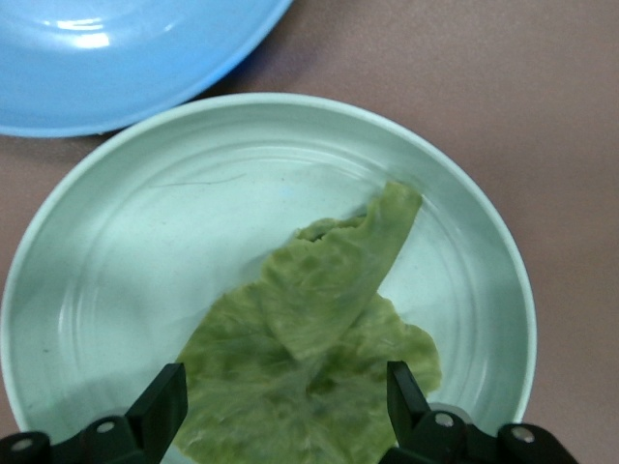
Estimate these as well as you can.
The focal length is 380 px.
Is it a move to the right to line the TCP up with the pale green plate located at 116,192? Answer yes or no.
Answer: no
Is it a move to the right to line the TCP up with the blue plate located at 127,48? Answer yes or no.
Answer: no
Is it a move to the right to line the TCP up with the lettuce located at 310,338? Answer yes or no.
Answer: yes
